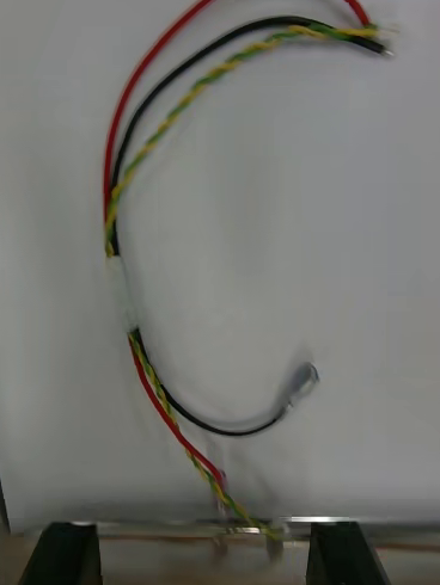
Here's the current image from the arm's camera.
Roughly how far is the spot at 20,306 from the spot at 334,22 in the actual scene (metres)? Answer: 0.119 m.
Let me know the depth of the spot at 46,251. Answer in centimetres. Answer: 14.1 cm.
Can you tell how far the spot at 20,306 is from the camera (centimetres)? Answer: 14.8 cm.
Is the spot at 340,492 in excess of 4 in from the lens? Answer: Yes.
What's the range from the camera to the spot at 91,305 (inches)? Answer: 5.8 in.
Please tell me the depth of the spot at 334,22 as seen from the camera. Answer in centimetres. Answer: 11.9 cm.
